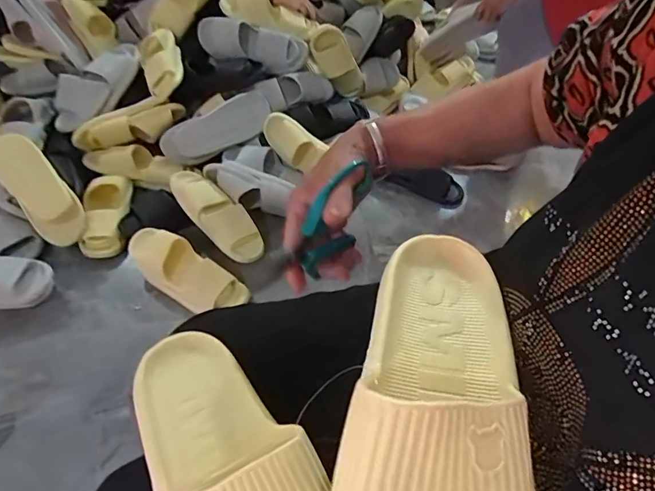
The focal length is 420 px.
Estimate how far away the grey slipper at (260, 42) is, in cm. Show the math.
Edge pixels: (197, 32), (307, 59)
Physical size across the view ≈ 33.3 cm
Size in pixels = √((307 - 197)² + (59 - 32)²) = 113 px
Depth = focal length × physical size / size in pixels = 420 × 33.3 / 113 = 123.8 cm
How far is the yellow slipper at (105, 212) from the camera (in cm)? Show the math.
Edge pixels: (111, 175), (98, 258)
Physical size across the view ≈ 20.7 cm
Size in pixels = √((111 - 98)² + (258 - 175)²) = 84 px
Depth = focal length × physical size / size in pixels = 420 × 20.7 / 84 = 103.5 cm
